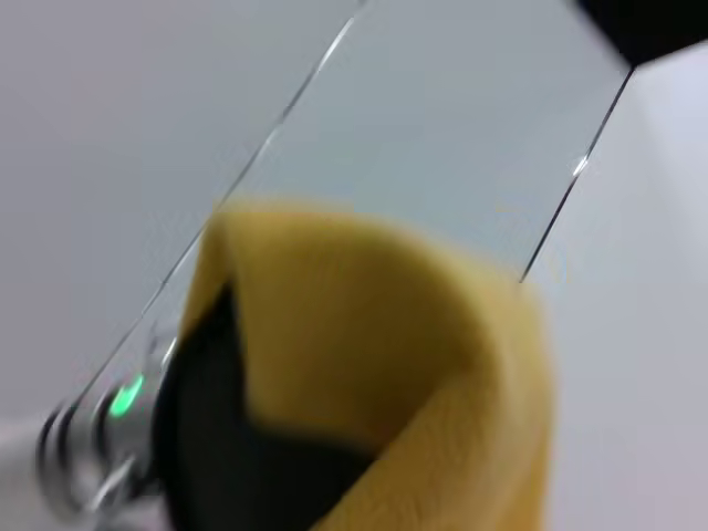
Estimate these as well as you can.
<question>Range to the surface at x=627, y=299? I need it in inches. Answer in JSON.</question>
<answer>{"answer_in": 30.9}</answer>
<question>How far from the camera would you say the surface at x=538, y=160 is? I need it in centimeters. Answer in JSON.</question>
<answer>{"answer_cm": 95.5}</answer>
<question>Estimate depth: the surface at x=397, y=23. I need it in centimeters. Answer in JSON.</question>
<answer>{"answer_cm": 86.0}</answer>
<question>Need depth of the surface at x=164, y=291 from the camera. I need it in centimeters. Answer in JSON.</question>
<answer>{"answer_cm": 73.4}</answer>
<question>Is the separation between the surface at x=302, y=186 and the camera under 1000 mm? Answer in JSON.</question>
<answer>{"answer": true}</answer>
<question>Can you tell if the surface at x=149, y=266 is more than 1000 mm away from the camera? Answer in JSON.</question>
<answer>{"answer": false}</answer>
